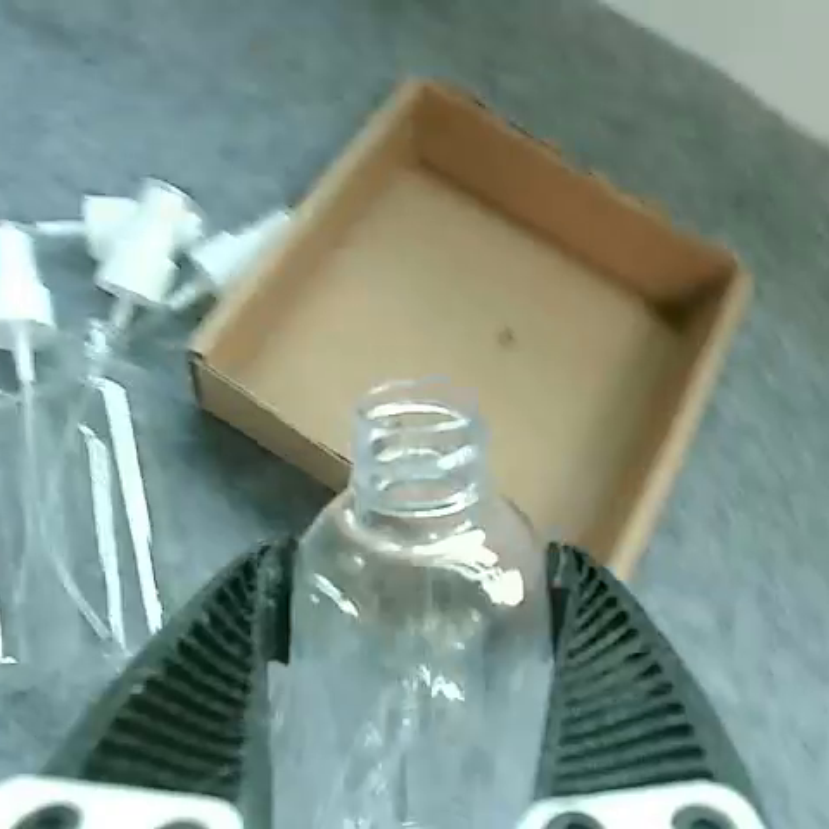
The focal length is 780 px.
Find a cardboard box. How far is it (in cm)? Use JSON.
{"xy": [451, 251], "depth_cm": 32.6}
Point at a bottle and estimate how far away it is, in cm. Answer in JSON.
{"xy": [420, 657], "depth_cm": 12.4}
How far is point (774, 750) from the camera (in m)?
0.271
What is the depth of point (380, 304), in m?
0.309
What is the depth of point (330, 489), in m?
0.275
